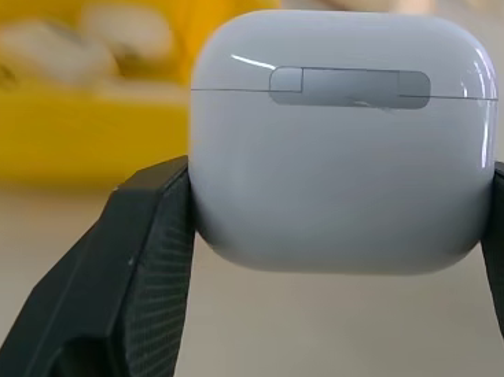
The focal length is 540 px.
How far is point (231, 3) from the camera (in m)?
0.251
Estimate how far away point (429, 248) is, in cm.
8.8
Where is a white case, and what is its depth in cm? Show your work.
Position in the image: (345, 125)
Endpoints: (191, 138), (493, 146)
Apparent size = √((493 − 191)² + (146 − 138)²) = 302 px
Actual size ≈ 4.9 cm
Distance from the camera = focal length × actual size ÷ apparent size = 540 × 4.9 ÷ 302 = 8.8 cm
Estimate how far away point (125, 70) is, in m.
0.271
